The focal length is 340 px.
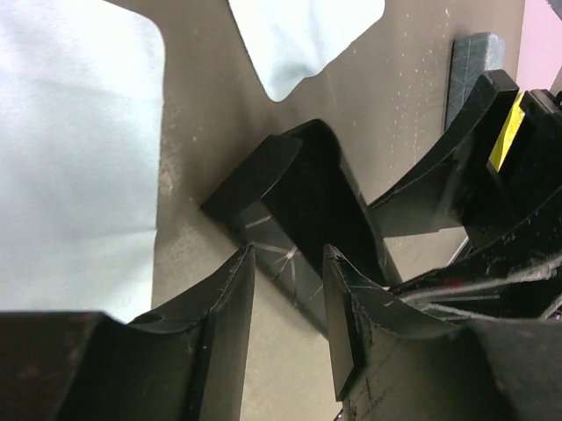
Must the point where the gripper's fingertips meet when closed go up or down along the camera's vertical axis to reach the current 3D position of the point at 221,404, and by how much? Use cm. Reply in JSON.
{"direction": "down", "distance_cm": 2.8}

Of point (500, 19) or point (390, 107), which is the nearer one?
point (390, 107)

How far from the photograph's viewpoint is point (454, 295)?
161 mm

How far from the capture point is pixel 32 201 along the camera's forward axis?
115 millimetres

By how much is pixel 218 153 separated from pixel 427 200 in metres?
0.12

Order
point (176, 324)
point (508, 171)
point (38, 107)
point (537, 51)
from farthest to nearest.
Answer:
point (537, 51)
point (508, 171)
point (38, 107)
point (176, 324)

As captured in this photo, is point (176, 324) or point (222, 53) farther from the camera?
point (222, 53)

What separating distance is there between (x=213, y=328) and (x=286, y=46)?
0.16 meters

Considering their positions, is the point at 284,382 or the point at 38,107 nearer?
the point at 38,107

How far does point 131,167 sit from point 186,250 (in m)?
0.05

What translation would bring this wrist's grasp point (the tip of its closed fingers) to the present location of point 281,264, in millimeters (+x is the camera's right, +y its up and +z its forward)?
(-3, -8, 27)

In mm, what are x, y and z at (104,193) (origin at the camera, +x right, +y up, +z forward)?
(-70, 7, 132)

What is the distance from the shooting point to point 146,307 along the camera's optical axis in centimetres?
15.4

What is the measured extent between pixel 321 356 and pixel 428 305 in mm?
134

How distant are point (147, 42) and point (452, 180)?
16.8 cm

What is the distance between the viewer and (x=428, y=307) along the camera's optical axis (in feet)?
0.56

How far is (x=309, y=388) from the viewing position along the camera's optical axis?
0.27m

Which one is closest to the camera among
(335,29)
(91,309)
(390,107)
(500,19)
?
(91,309)

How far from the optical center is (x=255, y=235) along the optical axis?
16.3 cm

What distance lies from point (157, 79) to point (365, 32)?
163mm

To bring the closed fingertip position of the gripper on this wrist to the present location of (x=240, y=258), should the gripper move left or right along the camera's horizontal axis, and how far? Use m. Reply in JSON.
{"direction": "left", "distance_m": 0.018}

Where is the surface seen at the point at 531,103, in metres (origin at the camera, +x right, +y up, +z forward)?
(0.115, 0.050, 0.158)

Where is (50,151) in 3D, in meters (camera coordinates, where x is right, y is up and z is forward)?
(-0.081, 0.021, 0.116)

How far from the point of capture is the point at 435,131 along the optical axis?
35.9 centimetres

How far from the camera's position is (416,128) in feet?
1.07

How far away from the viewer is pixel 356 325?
7.7 cm

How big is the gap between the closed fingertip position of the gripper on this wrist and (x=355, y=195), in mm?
50
